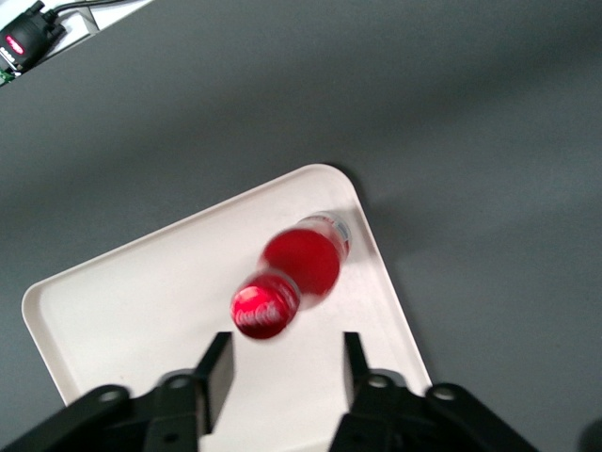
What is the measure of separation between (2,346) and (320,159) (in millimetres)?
402

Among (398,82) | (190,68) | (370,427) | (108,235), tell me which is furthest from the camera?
(108,235)

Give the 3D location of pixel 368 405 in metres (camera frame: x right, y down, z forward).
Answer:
(0.016, 0.047, 0.094)

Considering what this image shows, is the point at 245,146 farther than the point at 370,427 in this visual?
Yes

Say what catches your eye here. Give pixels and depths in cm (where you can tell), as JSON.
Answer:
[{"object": "bottle", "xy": [299, 274]}, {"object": "tray", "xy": [140, 311], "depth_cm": 36.5}]

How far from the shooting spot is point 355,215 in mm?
322

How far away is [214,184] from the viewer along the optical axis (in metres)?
0.336

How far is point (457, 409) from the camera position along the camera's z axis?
9.2 cm

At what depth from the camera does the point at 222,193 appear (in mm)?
336

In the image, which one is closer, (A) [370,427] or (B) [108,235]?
(A) [370,427]

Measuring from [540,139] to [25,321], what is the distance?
1.716 ft

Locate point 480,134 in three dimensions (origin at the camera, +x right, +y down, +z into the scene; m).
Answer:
(0.145, -0.077, 0.299)

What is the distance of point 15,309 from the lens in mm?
386

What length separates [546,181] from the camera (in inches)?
11.71

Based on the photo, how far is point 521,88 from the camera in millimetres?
290

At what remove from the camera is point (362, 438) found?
76 mm

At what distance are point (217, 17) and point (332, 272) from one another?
0.246 m

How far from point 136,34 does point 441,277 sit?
35.0 cm
